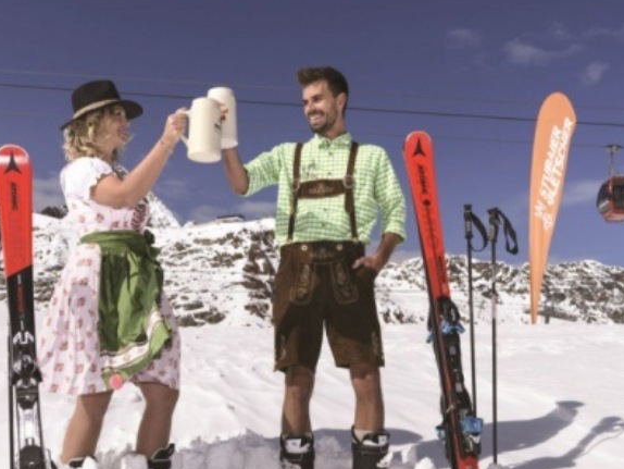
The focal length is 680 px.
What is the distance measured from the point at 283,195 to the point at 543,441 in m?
2.58

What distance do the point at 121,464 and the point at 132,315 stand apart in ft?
2.06

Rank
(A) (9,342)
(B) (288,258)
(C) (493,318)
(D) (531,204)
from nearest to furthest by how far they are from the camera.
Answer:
(A) (9,342)
(B) (288,258)
(C) (493,318)
(D) (531,204)

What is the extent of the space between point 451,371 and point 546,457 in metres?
1.32

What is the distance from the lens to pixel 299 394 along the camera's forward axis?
2979mm

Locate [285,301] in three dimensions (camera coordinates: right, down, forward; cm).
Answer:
(-12, 30, 304)

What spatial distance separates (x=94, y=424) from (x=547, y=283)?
15.1m

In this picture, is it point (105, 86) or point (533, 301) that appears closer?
point (105, 86)

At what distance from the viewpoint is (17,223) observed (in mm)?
2462

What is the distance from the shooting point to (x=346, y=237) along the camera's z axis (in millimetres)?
3061

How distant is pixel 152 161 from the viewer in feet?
8.15

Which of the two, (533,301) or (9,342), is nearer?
(9,342)

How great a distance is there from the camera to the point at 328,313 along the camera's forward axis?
3.04 meters

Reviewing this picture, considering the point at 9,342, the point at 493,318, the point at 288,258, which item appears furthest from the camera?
the point at 493,318

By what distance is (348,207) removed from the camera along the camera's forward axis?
308 cm

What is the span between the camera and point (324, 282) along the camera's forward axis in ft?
9.89

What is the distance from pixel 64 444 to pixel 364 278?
1.47 metres

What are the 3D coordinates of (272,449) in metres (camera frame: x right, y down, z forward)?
(-0.20, 1.10, 3.44)

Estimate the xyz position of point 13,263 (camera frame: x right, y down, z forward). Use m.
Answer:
(-1.10, 0.11, 2.45)

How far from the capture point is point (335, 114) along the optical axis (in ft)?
10.5

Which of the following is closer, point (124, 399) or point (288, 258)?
point (288, 258)

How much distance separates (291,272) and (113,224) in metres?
0.81

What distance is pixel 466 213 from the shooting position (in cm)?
373
